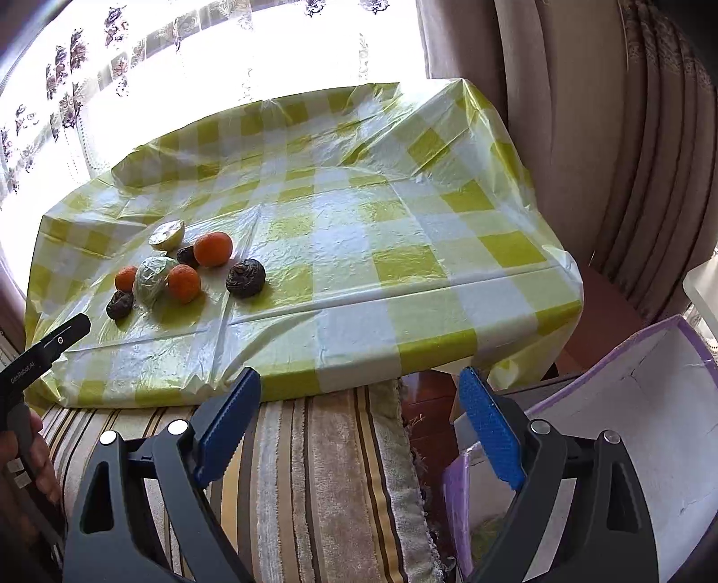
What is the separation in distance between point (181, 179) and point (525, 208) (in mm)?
693

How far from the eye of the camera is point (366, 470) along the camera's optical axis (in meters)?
0.146

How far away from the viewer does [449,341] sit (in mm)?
184

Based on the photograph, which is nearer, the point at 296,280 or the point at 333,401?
the point at 333,401

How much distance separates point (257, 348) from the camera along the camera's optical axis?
19.3cm

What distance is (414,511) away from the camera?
129 mm

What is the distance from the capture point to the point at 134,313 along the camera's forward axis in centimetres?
24.4

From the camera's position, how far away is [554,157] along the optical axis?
17.22 inches

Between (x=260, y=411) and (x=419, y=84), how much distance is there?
580 millimetres

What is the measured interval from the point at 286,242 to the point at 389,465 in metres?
0.243

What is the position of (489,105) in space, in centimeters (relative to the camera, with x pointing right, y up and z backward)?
(17.3, 26.1, -27.9)

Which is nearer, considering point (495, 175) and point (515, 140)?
point (495, 175)

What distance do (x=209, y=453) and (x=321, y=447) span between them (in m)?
0.103

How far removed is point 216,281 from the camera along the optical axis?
263mm

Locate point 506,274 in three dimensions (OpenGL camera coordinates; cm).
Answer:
(12.9, 2.0, -22.2)

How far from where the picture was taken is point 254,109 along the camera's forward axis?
20.34 inches

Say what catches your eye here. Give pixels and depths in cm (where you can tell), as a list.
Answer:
- striped rug (327, 470): 13.9 cm
- purple-edged box (646, 403)

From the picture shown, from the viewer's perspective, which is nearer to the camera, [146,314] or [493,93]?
[146,314]
